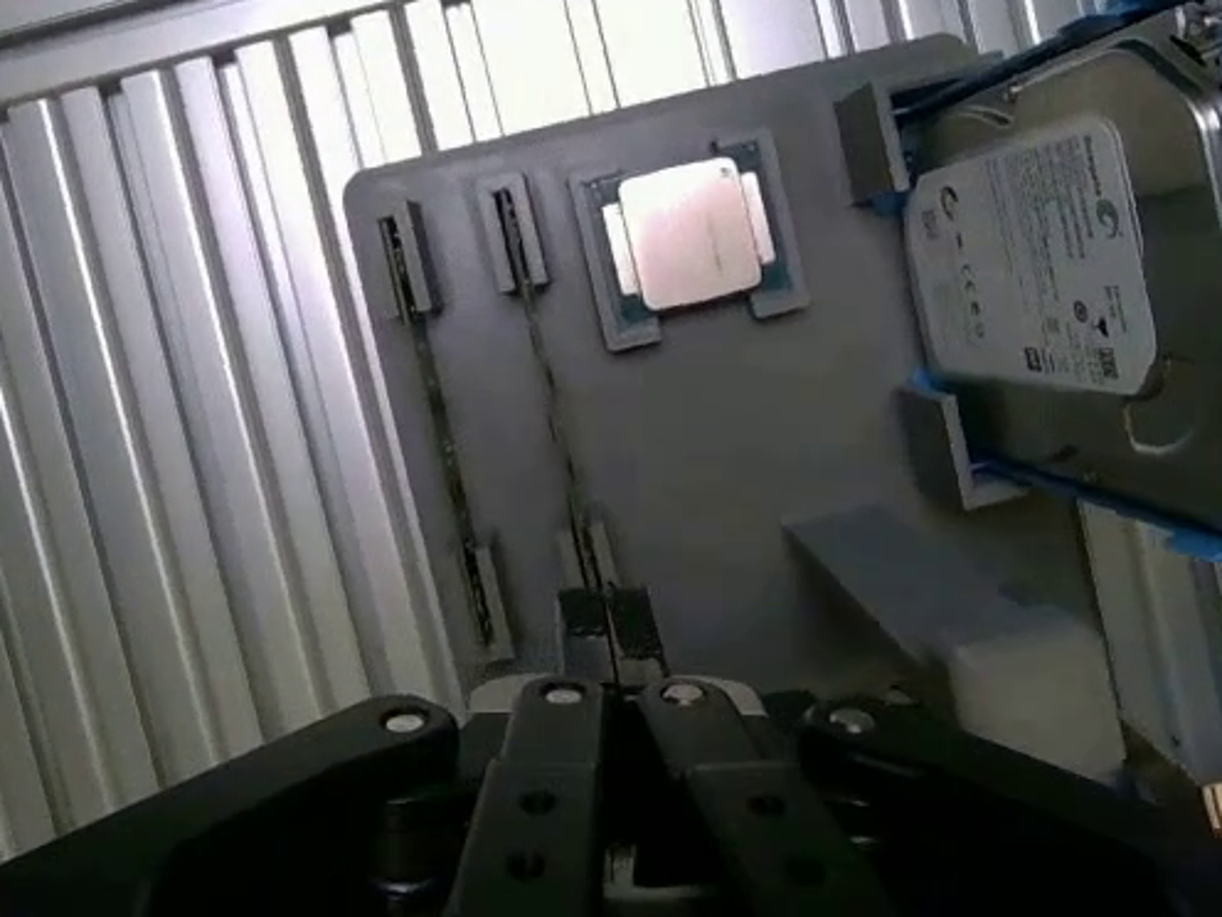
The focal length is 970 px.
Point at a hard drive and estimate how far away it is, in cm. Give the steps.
Pixel: (1097, 306)
Opposite edges: (1052, 62), (1137, 505)
Size in the image = √((1137 - 1052)² + (505 - 62)²) = 451 px
Actual size ≈ 9.8 cm
Distance from the camera = focal length · actual size / size in the image = 970 · 9.8 / 451 = 21.1 cm
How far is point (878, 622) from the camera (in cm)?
22.3
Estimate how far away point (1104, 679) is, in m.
0.176
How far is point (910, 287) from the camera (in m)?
0.309
